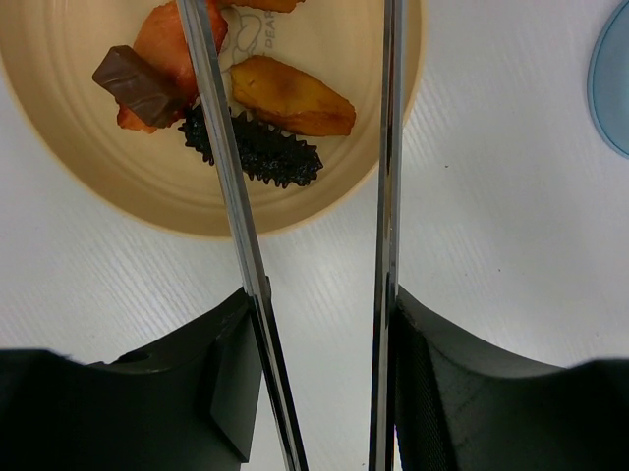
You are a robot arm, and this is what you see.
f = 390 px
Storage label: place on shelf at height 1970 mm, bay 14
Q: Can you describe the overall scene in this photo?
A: A two-fingered gripper with metal strips and dark mounts reaches over a white surface. Beneath it is a round, pale yellow-orange dish holding several food-like items, including orange pieces, a brown block and a dark bumpy item. The edge of a light blue object shows at the right.
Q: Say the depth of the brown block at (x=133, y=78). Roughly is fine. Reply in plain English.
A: Looks like 17 cm.
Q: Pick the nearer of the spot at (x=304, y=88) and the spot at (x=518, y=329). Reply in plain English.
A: The spot at (x=304, y=88), by the look of it.
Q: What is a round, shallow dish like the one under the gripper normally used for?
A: Holding or serving food
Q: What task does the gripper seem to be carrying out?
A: Picking or placing food-like items at a dish
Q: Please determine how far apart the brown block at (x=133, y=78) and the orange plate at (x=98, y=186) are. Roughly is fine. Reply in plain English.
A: About 6 cm.
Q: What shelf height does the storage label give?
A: The label gives a shelf height of 1970 mm.
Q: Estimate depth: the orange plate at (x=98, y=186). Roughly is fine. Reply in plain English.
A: I'd estimate 19 cm.
